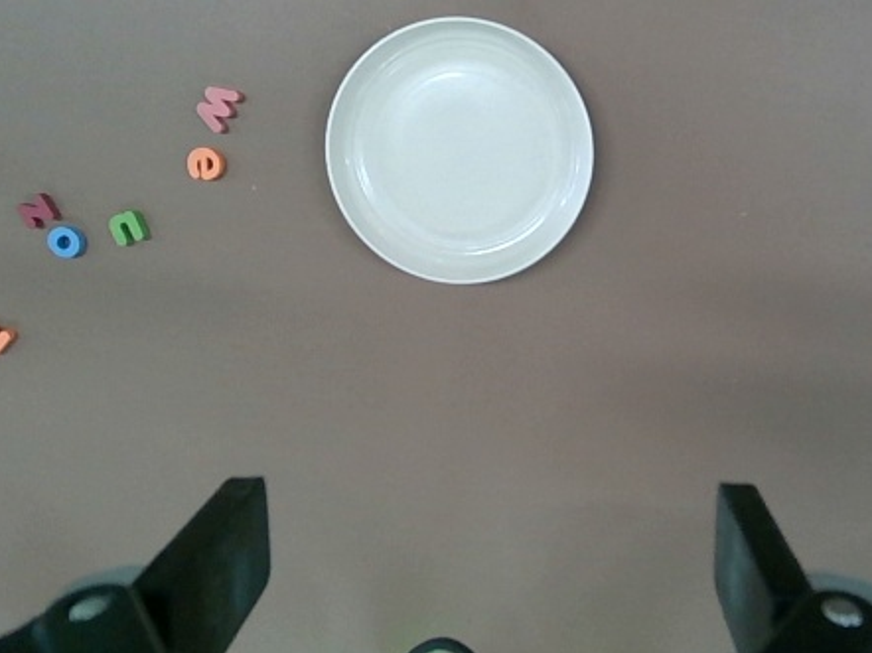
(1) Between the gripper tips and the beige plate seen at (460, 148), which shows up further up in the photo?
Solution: The beige plate seen at (460, 148) is further up in the photo.
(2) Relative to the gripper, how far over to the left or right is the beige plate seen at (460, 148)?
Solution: Probably 2 inches left.
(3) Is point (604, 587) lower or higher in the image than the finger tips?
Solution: Point (604, 587) is lower in the image.
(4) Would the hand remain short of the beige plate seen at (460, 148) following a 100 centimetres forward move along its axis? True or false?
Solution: False
